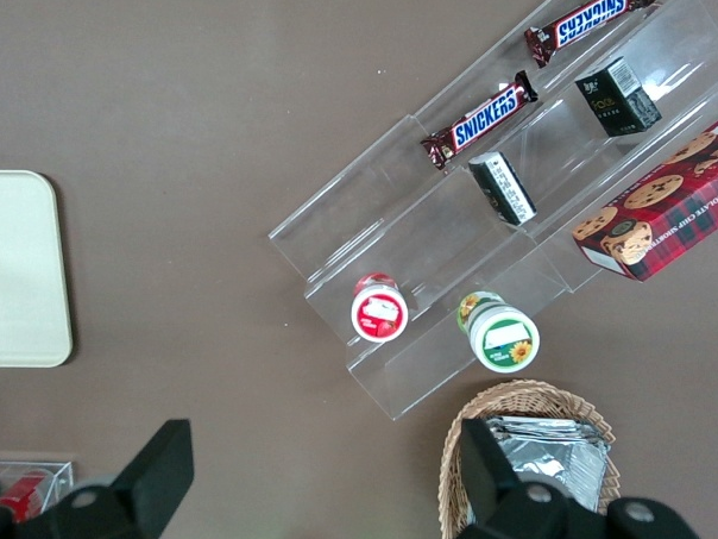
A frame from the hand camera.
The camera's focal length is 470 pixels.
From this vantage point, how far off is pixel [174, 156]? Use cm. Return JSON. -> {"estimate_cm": 56.3}
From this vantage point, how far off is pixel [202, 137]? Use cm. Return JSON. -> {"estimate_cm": 55.9}
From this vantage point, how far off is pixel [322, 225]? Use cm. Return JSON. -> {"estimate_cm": 58.6}
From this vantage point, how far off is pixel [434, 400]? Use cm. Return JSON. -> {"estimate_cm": 63.4}
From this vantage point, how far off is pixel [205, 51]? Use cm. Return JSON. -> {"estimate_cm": 53.9}
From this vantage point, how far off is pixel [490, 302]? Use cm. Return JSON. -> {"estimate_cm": 41.3}
